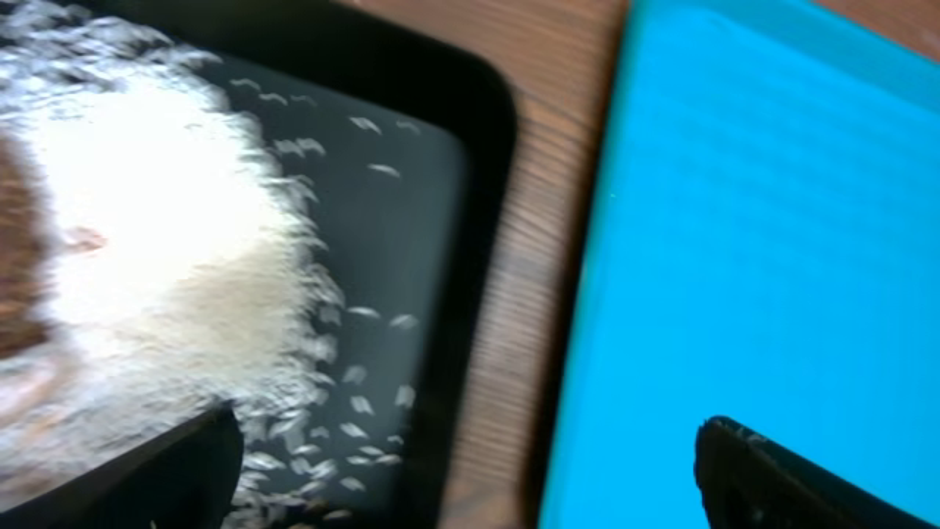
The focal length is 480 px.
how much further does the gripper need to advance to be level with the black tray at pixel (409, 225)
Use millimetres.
103 mm
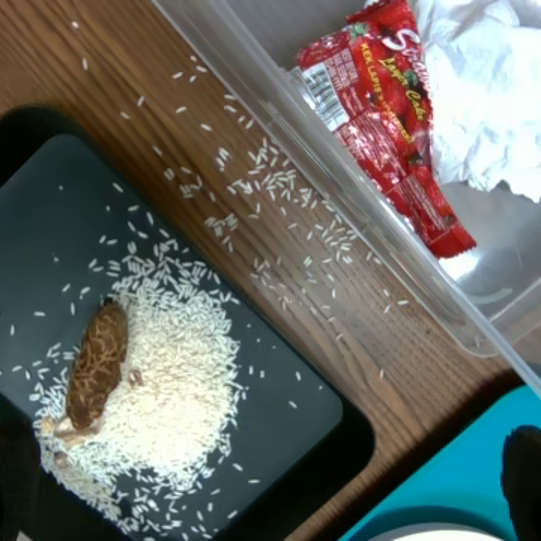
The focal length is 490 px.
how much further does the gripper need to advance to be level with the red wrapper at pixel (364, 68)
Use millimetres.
195 mm
